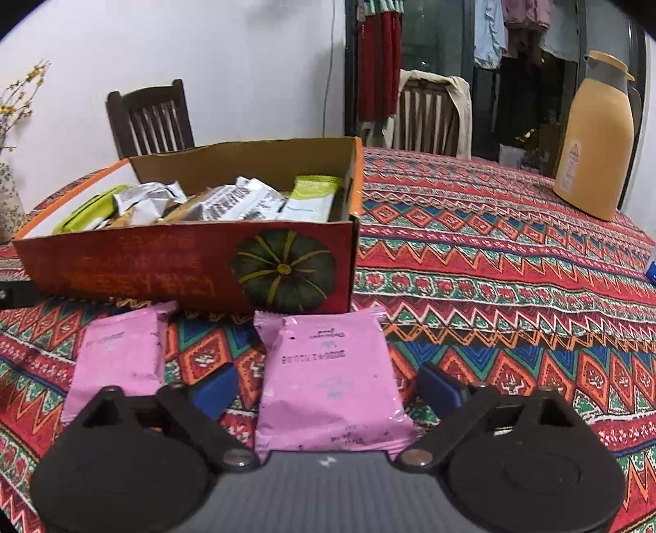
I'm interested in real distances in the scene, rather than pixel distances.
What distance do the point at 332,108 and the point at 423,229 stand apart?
5.508 feet

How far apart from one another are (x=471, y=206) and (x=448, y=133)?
1.261 meters

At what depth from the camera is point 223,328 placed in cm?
18.4

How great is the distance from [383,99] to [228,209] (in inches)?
53.15

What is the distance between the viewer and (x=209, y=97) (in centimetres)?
115.7

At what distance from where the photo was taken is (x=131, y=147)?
2.410 ft

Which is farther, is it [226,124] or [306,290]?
[226,124]

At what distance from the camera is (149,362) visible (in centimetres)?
13.8

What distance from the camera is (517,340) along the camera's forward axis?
17.2 cm

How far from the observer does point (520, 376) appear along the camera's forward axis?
15.0 cm

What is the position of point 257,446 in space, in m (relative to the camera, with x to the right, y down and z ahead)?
(-0.032, 0.066, 0.120)

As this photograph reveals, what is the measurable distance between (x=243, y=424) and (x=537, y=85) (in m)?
4.019

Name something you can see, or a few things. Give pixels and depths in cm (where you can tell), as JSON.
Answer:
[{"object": "red cardboard box", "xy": [164, 275], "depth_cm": 17.4}, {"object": "tan thermos jug", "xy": [595, 140]}]

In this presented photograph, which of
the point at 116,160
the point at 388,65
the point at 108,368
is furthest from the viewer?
the point at 388,65

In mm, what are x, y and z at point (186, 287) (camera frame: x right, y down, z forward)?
(-91, -5, 179)

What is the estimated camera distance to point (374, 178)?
0.405 metres

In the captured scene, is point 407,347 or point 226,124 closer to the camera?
point 407,347

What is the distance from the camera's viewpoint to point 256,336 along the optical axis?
180 millimetres
